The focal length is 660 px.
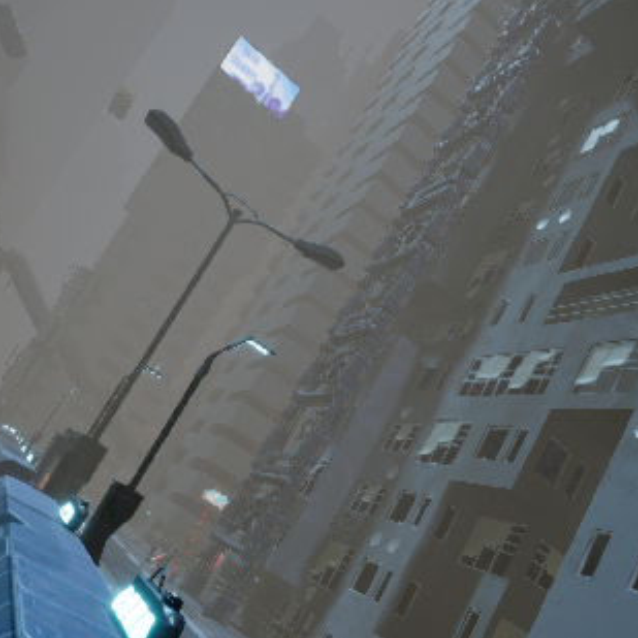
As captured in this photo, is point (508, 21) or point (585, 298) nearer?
point (585, 298)

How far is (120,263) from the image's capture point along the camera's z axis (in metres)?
76.4

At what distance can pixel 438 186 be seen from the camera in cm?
3592

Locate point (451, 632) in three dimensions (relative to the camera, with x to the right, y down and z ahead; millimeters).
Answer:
(4287, 10290, 20790)

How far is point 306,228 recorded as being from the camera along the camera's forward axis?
2555 inches

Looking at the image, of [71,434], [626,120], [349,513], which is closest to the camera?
[71,434]

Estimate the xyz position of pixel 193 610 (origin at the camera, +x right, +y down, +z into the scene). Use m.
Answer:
(-5.11, 11.81, 24.91)

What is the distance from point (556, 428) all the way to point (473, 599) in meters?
6.17

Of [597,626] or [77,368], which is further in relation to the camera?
[77,368]

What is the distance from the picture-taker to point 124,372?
241 feet

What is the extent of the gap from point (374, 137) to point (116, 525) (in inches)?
2241

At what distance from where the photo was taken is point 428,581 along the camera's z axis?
74.2 ft

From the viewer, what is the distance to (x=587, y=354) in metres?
22.4

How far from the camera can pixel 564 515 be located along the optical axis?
2173 centimetres

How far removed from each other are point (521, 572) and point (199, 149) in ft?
234

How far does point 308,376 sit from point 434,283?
746cm

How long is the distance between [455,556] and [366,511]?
459 cm

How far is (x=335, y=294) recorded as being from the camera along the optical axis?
52991mm

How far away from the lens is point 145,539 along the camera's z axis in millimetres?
46529

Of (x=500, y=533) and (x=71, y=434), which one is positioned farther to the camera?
(x=71, y=434)

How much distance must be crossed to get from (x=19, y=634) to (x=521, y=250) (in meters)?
28.8

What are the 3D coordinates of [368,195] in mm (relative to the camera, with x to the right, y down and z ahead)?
(3596, -9366, 55437)

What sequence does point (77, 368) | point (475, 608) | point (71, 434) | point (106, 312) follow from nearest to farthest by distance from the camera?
point (475, 608) < point (71, 434) < point (77, 368) < point (106, 312)
